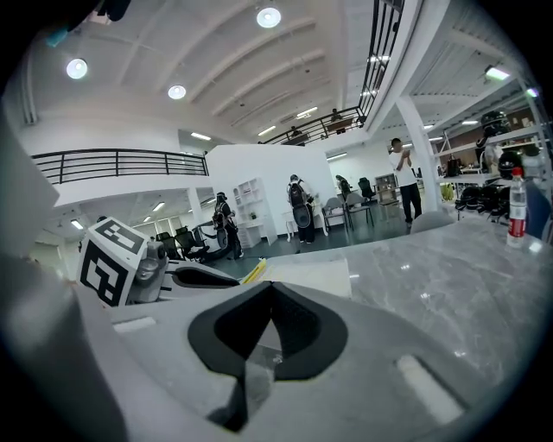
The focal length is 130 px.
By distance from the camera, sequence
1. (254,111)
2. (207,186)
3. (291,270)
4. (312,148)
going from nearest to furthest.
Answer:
(291,270) < (312,148) < (207,186) < (254,111)

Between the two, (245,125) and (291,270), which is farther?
(245,125)

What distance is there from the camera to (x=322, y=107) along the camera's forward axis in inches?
189.43

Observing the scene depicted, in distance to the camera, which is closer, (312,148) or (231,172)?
(312,148)

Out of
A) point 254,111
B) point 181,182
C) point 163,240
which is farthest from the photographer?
point 254,111

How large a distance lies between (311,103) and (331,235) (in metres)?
6.299

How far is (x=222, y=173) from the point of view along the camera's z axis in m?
4.062

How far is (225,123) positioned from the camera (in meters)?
5.265

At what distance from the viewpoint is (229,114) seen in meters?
4.972

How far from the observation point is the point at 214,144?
5376mm

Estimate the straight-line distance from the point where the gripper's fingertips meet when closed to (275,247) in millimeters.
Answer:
3023

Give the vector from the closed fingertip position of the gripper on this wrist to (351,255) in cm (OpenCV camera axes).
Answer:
(32.4, 9.6, 38.0)

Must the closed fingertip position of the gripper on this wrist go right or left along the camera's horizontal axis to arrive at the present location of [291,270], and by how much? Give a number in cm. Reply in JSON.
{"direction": "right", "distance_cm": 5.8}

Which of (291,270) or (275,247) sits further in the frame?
(275,247)

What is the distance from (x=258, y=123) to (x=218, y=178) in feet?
12.128

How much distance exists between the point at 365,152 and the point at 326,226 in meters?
3.575

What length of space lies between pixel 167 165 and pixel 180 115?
2.419 m

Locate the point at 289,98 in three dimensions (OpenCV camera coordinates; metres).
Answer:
(0.655, -5.575, 4.751)

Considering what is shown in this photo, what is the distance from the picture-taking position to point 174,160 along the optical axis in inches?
134.94

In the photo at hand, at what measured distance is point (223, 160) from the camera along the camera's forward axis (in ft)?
12.976

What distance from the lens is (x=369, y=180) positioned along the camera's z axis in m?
4.139

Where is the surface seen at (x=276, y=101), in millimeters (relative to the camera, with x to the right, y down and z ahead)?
(54, -5294, 4683)

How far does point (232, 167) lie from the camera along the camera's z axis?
3.871 metres

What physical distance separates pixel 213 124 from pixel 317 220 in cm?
598.2

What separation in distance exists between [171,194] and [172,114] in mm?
3190

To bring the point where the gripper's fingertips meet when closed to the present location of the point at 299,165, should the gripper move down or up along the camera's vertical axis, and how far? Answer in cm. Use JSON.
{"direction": "up", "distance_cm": 141.9}

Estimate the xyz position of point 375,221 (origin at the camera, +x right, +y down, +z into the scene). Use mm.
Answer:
(2336, 53, 2597)
